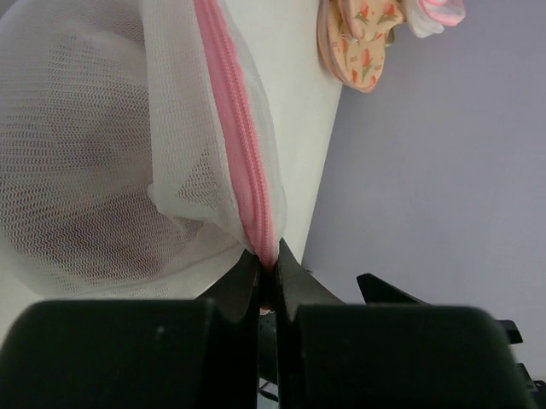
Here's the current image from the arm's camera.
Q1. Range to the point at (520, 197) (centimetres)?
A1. ~58.8 cm

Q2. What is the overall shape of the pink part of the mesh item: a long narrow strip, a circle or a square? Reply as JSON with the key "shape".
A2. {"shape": "long narrow strip"}

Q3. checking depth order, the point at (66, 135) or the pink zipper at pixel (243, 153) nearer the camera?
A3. The pink zipper at pixel (243, 153)

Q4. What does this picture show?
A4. A dark gripper is pinching the end of a pink zipper on a white mesh bag, with some patterned fabric items lying on a white surface beyond it.

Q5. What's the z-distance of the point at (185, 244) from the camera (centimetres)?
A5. ~16.5 cm

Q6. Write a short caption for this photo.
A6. Gripper holding a white mesh bag

